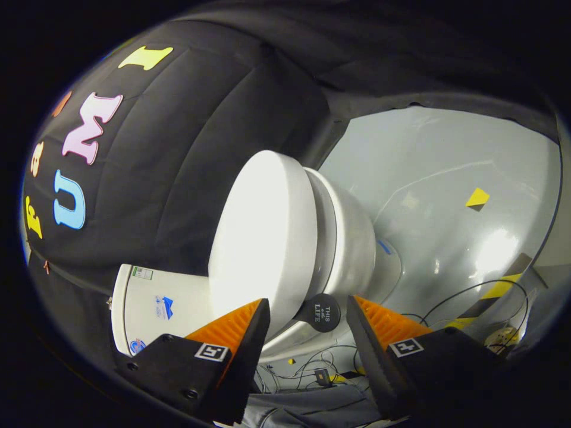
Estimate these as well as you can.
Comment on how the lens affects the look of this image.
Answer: The wide fisheye lens bends straight lines and leaves the corners dark.
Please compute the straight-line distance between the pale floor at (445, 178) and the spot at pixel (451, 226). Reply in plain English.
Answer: It comes to 5.2 inches.
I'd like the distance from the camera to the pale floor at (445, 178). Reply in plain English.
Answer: The camera is 12.8 inches from the pale floor at (445, 178).
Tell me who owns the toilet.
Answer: Can't tell from the photo.
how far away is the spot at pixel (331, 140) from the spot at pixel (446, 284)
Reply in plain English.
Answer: That's roughly 31.4 inches.
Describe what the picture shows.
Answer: A gripper with orange-and-black fingers is in front of a white toilet, with a black cloth backdrop bearing colourful letters and a pale, shiny floor with cables and yellow-and-black tape.
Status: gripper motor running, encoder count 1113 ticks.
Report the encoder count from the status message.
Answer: The encoder count is 1113 ticks.
